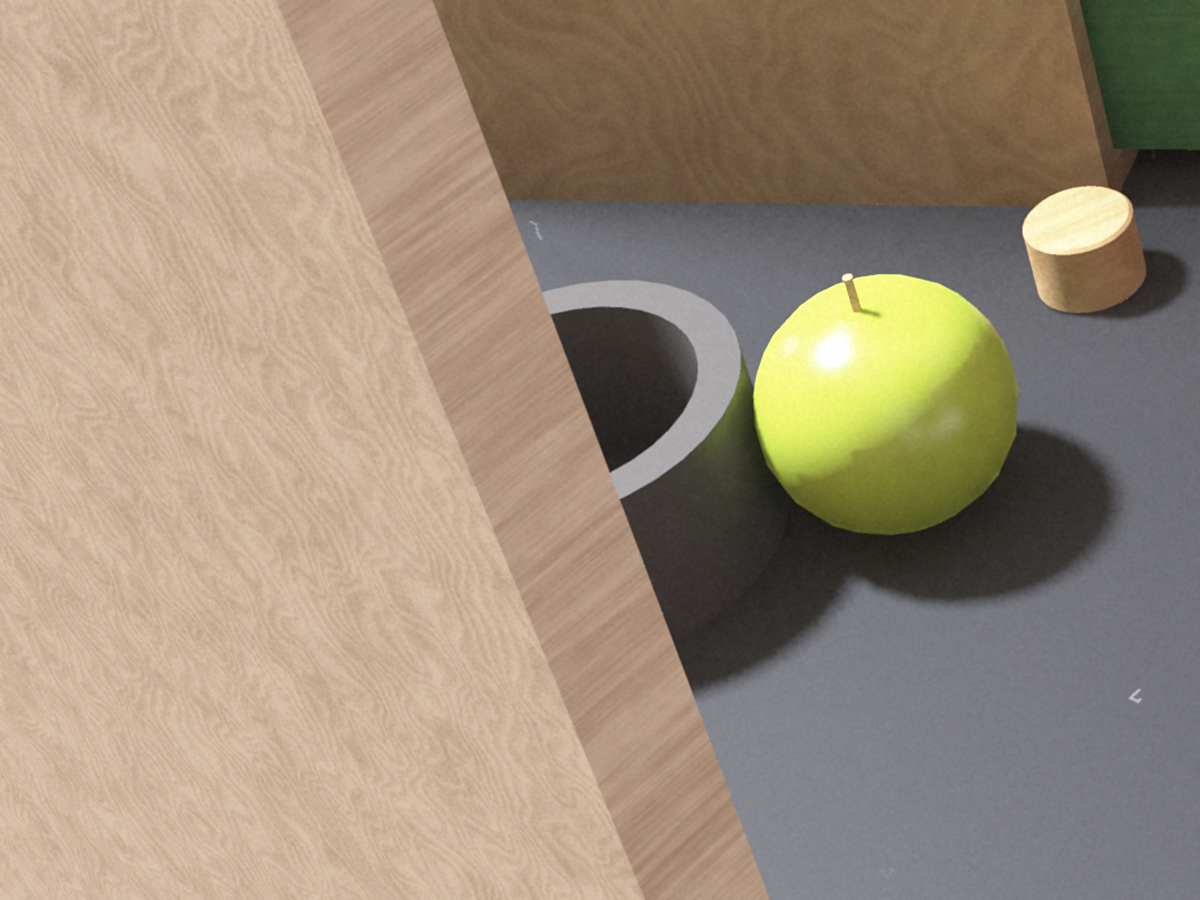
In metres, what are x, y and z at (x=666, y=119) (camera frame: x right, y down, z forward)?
(0.019, -0.097, 0.922)

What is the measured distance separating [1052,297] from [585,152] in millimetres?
167

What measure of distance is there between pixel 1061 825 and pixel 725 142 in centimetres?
28.5

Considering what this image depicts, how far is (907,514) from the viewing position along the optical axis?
0.77m

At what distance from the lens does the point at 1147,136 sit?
87.5 centimetres

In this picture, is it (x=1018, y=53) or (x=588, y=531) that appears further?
(x=1018, y=53)

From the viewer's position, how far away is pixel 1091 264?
2.730 ft

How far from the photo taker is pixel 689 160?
0.93m

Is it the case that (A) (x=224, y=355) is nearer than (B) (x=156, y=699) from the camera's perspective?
Yes

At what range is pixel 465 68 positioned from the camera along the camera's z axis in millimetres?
941

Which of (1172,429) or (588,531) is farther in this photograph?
(1172,429)

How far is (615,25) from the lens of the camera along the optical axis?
906 mm

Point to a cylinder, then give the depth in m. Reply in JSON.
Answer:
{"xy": [1084, 249], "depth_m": 0.830}

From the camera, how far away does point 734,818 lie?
476mm

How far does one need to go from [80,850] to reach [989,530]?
0.776 feet

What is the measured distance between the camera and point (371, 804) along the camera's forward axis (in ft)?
1.78

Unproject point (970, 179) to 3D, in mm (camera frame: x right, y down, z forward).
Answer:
(105, -77, 891)

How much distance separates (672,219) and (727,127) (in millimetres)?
37
